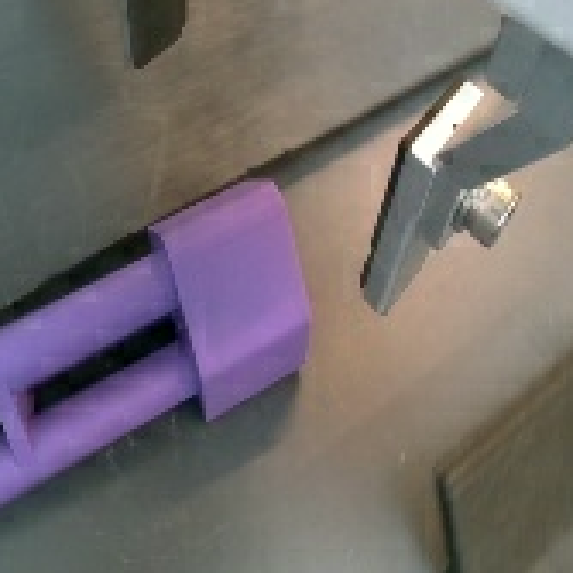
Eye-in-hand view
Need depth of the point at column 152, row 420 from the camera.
0.190 meters.
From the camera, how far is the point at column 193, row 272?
0.165 meters.
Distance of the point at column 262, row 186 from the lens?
0.176 meters.
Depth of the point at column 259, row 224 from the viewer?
0.171 meters.
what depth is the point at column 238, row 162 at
0.231 meters.
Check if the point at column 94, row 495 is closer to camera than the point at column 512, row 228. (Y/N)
Y.
